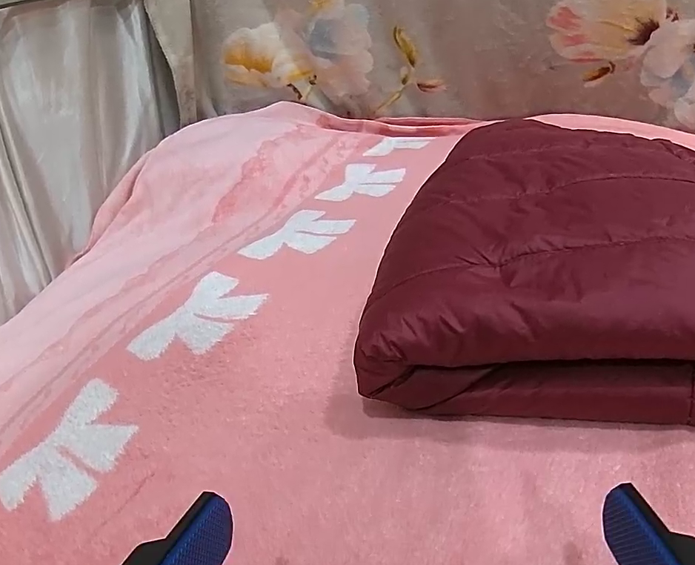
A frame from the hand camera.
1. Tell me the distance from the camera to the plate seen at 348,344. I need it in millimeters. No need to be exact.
no plate in view
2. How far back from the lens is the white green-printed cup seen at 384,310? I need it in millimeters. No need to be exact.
not found
